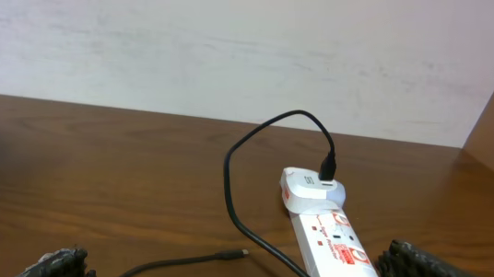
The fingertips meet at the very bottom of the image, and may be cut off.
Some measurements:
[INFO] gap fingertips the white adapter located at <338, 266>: 0.230 m
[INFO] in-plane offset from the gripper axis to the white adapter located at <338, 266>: right: 0.107 m, then down: 0.138 m
